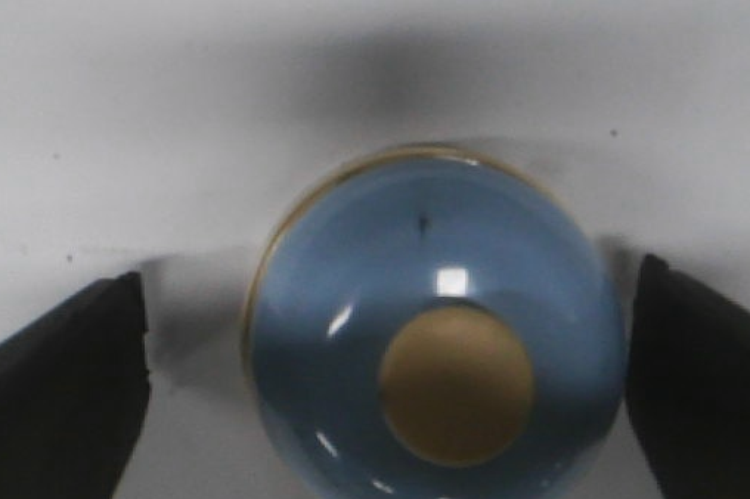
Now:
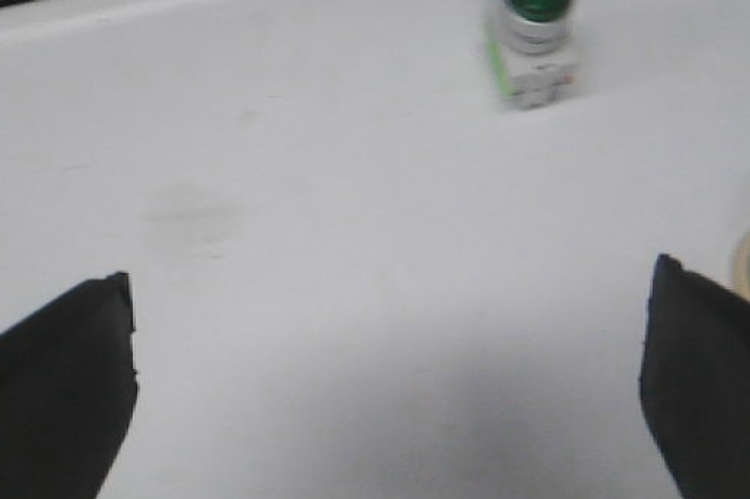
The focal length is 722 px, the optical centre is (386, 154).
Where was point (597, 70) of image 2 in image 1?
out of view
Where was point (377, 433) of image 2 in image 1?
out of view
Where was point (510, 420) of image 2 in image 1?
out of view
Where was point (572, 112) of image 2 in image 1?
out of view
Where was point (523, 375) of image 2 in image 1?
out of view
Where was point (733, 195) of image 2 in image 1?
out of view
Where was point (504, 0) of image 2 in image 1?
out of view
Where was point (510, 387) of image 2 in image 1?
out of view
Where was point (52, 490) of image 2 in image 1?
on the gripper
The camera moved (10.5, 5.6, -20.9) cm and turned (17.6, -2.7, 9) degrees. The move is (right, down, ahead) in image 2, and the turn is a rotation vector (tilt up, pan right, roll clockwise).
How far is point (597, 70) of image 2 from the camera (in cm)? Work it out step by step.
Same point in image 1: out of view, so can't triangulate
Depth ≈ 34.1 cm
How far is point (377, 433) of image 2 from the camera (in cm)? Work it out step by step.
Same point in image 1: out of view, so can't triangulate
Depth ≈ 29.3 cm
